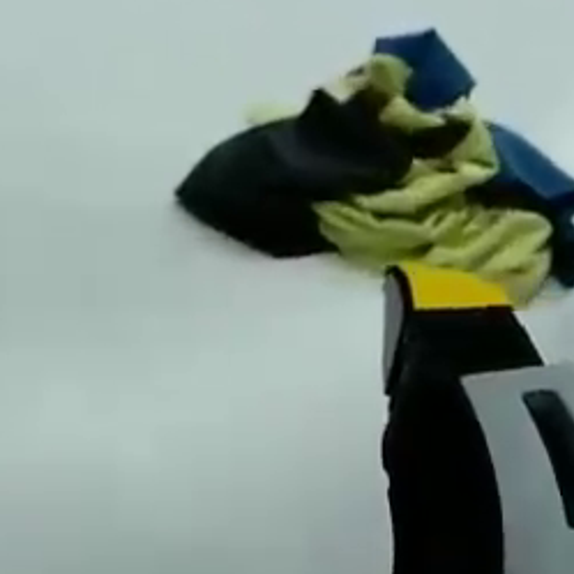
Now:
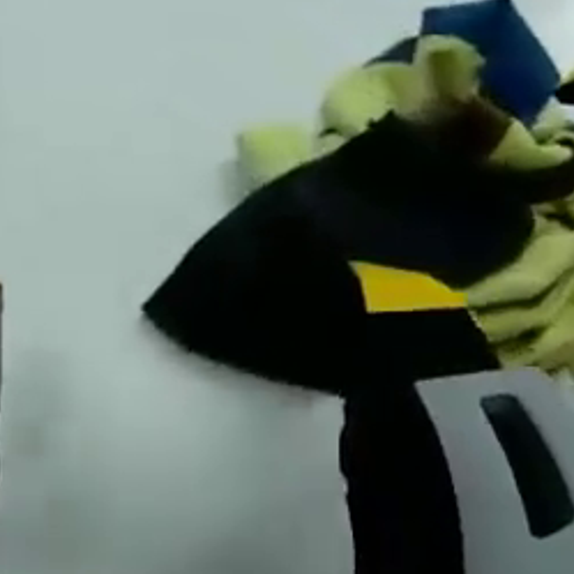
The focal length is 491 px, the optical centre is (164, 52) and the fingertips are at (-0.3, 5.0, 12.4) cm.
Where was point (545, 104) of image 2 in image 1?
[454, 102]
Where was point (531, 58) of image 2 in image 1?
[449, 71]
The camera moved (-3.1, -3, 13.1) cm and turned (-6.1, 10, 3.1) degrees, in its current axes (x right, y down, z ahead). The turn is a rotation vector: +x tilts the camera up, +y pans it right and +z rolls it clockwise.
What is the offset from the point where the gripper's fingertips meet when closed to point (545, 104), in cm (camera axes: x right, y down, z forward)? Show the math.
Match in image 1: (454, 102)
Lens distortion: too large to triangulate
Estimated depth ≈ 16.3 cm
Right of the camera ≈ 16.3 cm
Down from the camera ≈ 2.2 cm
Offset = (right, down, depth) - fingertips = (16.3, 2.2, 16.3) - (-0.3, 5.0, 12.4) = (16.6, -2.8, 3.9) cm
Between the fingers? no
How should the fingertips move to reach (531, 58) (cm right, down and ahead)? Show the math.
Match in image 1: (449, 71)
Lens distortion: too large to triangulate
Estimated depth ≈ 17.3 cm
Right of the camera ≈ 16.2 cm
Down from the camera ≈ 0.3 cm
Offset = (right, down, depth) - fingertips = (16.2, 0.3, 17.3) - (-0.3, 5.0, 12.4) = (16.5, -4.7, 4.9) cm
Between the fingers? no
